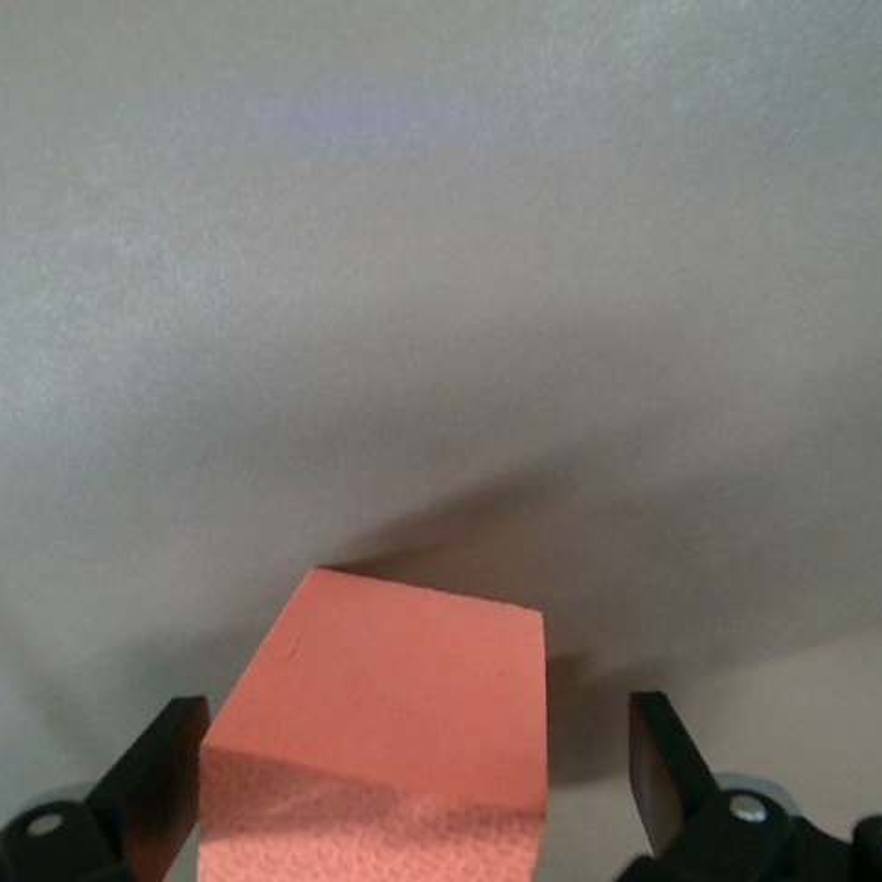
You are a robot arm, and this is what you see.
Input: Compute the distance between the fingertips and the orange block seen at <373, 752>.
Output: The fingertips are 1.8 in from the orange block seen at <373, 752>.
